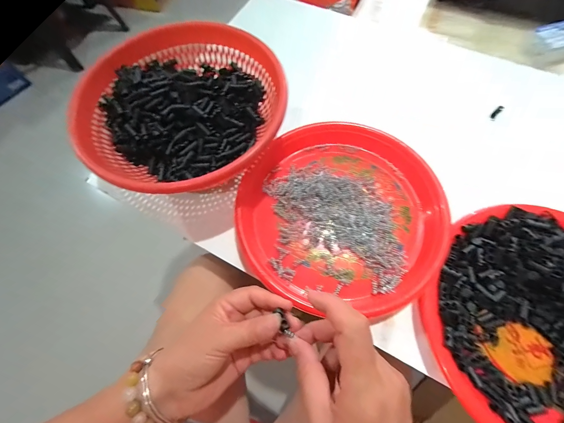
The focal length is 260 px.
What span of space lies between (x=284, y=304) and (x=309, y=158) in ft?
0.715

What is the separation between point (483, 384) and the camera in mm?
252

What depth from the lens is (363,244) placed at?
315 millimetres

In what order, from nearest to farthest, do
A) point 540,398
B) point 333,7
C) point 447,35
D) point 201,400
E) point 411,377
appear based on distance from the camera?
point 201,400 < point 540,398 < point 447,35 < point 411,377 < point 333,7

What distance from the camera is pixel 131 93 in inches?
12.88

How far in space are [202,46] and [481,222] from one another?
439mm

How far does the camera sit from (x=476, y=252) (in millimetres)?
292

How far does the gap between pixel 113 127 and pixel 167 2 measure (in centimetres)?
129.8

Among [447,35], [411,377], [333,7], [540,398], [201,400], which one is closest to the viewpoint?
[201,400]

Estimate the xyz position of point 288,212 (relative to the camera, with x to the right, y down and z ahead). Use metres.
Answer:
(0.008, 0.001, 0.336)

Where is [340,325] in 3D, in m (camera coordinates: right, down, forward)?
(0.037, 0.071, 0.159)

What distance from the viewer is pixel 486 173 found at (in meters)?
0.547

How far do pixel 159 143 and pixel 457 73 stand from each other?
1.875 feet

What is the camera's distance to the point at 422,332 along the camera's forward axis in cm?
27.9

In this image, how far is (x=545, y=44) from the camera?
16.95 inches

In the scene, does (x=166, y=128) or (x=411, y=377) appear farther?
(x=411, y=377)

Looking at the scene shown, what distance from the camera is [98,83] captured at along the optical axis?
31.1cm

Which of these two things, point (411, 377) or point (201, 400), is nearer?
point (201, 400)

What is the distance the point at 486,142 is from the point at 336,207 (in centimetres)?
42.0

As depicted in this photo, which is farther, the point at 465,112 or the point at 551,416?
the point at 465,112

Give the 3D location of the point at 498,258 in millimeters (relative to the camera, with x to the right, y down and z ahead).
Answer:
(238, 52, 282)

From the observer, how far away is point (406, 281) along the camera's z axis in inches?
11.39

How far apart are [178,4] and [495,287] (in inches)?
65.44
